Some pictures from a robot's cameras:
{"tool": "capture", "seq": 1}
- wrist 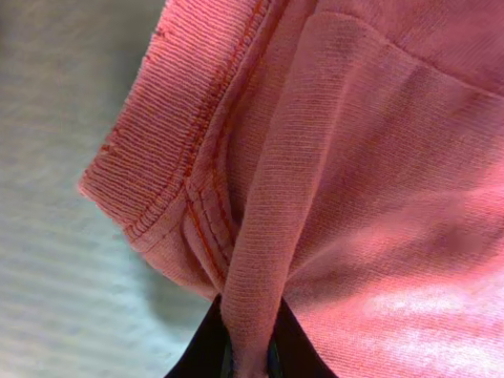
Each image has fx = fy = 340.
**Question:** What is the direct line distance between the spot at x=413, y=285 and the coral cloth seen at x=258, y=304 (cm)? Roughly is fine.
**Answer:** 5 centimeters

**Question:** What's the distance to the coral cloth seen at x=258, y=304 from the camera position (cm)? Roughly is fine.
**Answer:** 8 centimeters

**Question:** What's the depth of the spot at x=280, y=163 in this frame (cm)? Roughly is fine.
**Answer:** 8 centimeters

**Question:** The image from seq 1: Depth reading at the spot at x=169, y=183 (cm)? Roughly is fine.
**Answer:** 9 centimeters

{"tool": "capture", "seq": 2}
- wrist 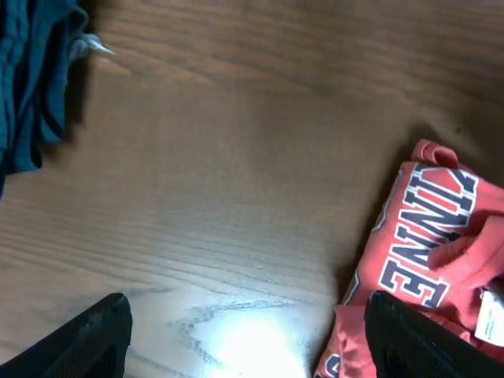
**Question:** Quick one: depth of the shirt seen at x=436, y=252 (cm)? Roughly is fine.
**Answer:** 23 centimeters

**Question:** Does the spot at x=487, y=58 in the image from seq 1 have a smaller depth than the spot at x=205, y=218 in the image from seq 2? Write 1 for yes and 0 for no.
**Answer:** 1

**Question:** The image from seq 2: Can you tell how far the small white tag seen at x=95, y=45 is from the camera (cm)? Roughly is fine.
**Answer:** 30 centimeters

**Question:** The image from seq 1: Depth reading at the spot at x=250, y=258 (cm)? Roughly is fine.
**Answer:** 8 centimeters

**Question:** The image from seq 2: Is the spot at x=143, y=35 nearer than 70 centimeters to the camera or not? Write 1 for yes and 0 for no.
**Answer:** 1

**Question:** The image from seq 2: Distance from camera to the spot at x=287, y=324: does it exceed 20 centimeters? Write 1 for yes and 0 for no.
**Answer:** 1

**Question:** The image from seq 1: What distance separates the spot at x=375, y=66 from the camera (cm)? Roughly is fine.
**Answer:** 8 centimeters

